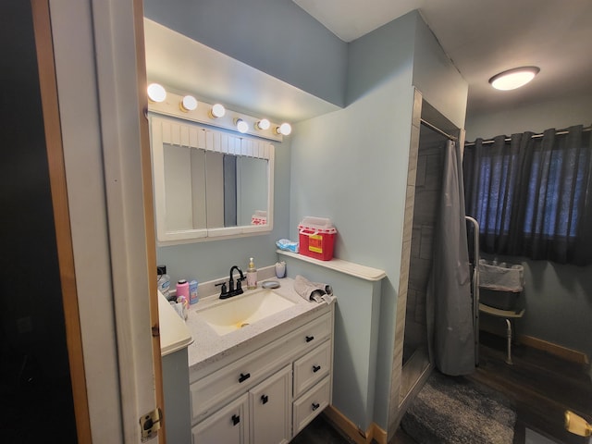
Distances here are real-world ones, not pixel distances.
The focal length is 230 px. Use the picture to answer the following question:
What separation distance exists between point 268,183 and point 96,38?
4.38 feet

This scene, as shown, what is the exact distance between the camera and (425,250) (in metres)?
2.01

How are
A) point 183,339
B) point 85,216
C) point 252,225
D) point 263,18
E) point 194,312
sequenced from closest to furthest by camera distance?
point 85,216 → point 183,339 → point 263,18 → point 194,312 → point 252,225

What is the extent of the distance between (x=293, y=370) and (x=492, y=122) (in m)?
2.98

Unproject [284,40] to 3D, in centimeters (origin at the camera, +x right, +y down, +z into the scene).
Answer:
(-6, -87, 110)

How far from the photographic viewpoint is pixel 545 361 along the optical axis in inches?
81.3

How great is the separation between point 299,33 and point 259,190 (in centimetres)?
91

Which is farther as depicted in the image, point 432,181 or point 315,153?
point 432,181

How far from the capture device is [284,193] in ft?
5.90

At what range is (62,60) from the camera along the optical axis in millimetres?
327

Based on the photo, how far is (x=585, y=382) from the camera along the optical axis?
1.84 m

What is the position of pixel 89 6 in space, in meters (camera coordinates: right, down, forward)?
(-0.31, -0.32, 0.34)

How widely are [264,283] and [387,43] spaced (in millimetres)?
1604

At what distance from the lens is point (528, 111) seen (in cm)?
220

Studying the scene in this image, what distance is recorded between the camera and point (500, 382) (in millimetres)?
1817

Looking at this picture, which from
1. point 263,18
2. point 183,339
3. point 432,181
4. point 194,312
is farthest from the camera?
point 432,181

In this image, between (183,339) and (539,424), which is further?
(539,424)

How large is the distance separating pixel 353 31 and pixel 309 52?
334 millimetres

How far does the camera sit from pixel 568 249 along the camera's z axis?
6.52 feet

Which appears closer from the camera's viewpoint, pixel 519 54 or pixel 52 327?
pixel 52 327

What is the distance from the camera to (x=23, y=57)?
32cm

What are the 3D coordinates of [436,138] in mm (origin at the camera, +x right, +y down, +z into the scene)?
(1182, -706, 1943)

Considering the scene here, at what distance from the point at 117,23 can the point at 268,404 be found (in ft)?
4.78
